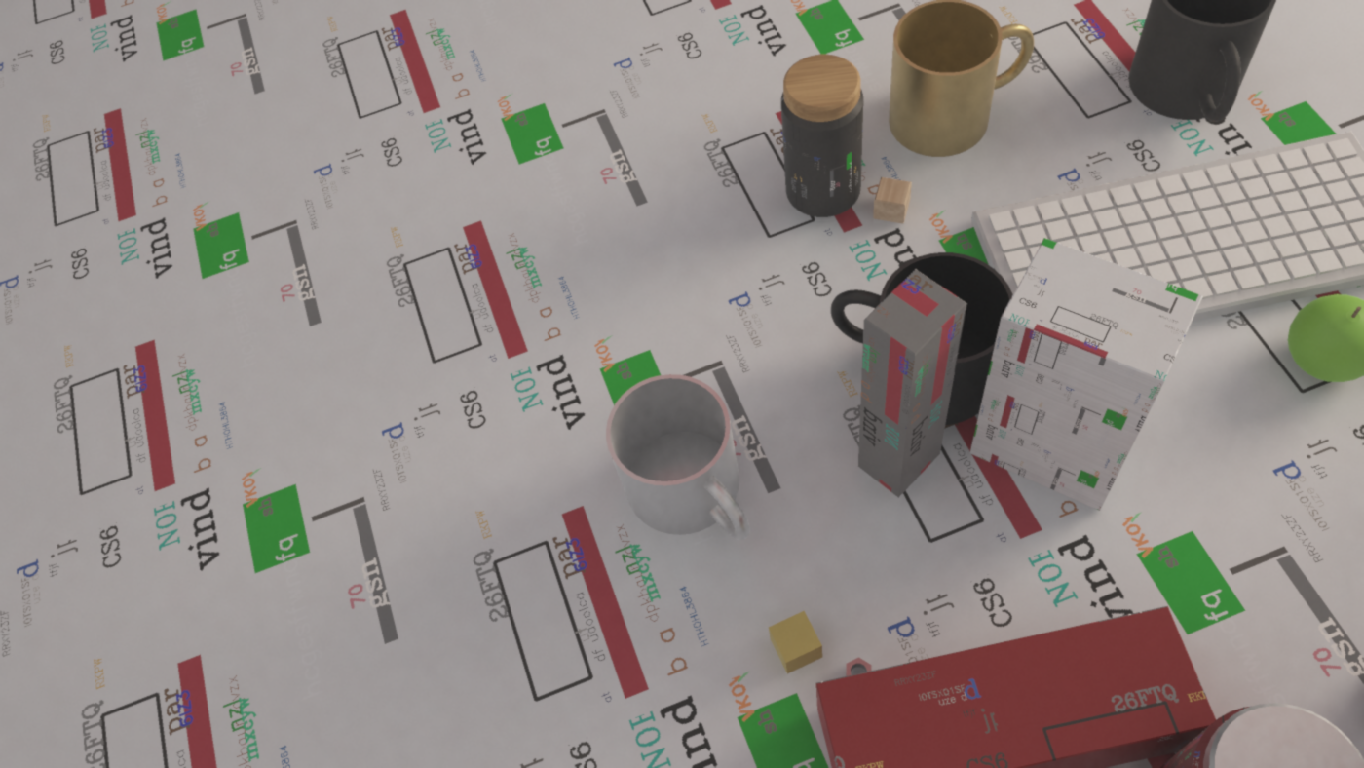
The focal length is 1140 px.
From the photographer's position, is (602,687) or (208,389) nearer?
(602,687)

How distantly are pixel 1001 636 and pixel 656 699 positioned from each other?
0.227 meters

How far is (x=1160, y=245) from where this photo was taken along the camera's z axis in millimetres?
852

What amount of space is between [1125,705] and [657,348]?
0.413 meters

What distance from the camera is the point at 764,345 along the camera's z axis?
2.839 ft

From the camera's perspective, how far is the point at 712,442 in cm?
82.5

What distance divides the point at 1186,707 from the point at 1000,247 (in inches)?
14.51

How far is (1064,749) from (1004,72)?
1.814 feet

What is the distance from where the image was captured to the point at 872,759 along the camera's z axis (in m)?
0.645

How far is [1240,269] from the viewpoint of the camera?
83.4 cm

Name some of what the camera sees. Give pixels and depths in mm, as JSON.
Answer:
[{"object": "keyboard", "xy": [1209, 225], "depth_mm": 853}, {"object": "mug", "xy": [955, 98], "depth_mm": 878}]

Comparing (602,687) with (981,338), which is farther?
(981,338)

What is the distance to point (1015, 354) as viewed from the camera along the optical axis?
672 millimetres

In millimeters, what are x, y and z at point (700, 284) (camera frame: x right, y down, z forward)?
(15, -79, 901)

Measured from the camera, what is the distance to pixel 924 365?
650 millimetres

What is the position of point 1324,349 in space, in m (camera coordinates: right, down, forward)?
(0.430, -0.023, 0.762)

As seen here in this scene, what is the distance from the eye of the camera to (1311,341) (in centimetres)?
76.7

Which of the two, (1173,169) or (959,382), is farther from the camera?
(1173,169)
